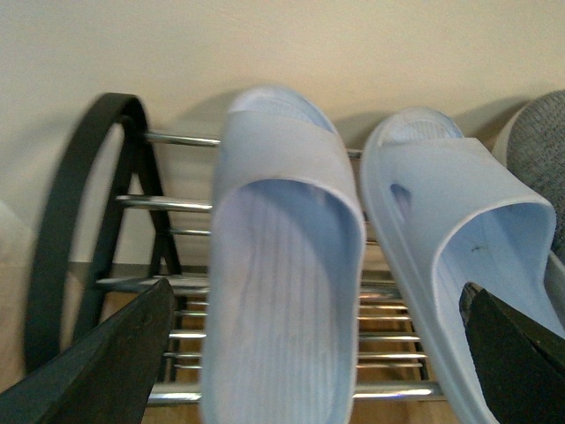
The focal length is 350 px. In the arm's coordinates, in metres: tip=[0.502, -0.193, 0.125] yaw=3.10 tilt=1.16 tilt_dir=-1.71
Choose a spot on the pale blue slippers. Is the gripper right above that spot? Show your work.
Pale blue slippers: at (282, 292)
Spot straight below the gripper: (252, 371)
Error right in the picture ≈ 0.015 m
Error up in the picture ≈ 0.044 m
Picture right, in the arm's axes = (cos(yaw), sin(yaw)) = (cos(3.10), sin(3.10)) = (-0.999, 0.042)
Picture up, in the arm's axes = (-sin(yaw), cos(yaw)) = (-0.042, -0.999)
Move = error right × picture right + error up × picture up = 0.015 × (-0.999, 0.042) + 0.044 × (-0.042, -0.999) = (-0.017, -0.043) m
Goal = tip + move = (0.502, -0.193) + (-0.017, -0.043) = (0.485, -0.236) m
Distance to move = √((-0.017)² + (-0.043)²) = 0.046 m
Lined up (within 0.02 m)? 0.046 ≥ 0.02, so no
